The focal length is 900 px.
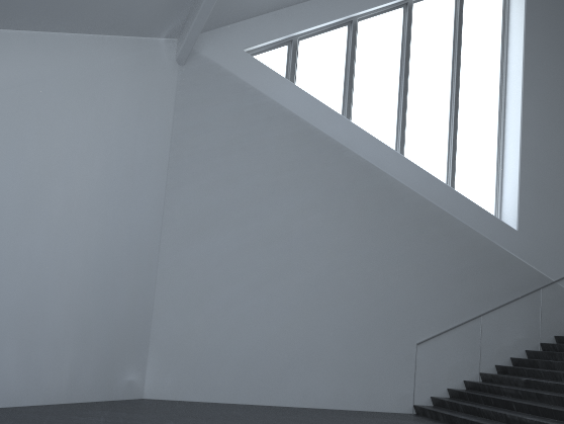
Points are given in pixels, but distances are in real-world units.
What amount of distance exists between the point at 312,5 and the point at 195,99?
308 centimetres

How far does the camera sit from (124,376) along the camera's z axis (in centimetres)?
1384

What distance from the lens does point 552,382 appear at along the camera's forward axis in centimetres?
1503

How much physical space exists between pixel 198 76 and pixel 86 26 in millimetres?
3162

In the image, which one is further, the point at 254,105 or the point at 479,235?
the point at 479,235

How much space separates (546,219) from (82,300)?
10360mm

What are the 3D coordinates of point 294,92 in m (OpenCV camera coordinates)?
(0.23, -2.17, 16.21)

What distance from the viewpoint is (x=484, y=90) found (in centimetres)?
1911

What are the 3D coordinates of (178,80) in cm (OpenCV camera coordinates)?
(-177, -224, 1516)

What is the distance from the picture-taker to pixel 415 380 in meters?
16.9

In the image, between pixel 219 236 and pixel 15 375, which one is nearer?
pixel 15 375

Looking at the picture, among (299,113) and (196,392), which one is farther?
(299,113)

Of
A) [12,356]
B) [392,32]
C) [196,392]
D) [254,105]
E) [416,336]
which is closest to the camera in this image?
[12,356]

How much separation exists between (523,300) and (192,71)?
8.18m

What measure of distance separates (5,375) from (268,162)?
21.1 feet

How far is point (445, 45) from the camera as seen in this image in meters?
18.7

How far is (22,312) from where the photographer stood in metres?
11.3

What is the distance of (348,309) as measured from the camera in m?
16.3

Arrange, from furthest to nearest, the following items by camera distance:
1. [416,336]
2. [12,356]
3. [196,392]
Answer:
[416,336]
[196,392]
[12,356]

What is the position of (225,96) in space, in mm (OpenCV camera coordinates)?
(-980, -2013, 15551)

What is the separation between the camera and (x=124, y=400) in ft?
45.3

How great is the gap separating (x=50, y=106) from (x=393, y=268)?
770cm

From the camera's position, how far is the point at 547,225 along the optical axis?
1878cm
